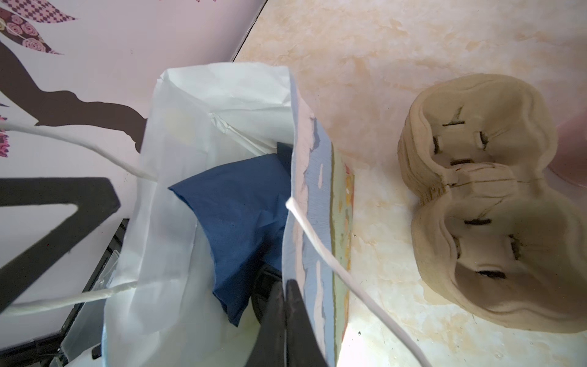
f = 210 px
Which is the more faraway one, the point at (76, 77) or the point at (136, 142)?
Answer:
The point at (136, 142).
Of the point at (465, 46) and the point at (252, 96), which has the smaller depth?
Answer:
The point at (252, 96).
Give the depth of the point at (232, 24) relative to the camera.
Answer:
56.7 cm.
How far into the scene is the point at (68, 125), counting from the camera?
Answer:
37.6 cm.
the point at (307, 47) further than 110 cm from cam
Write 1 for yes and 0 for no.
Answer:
0
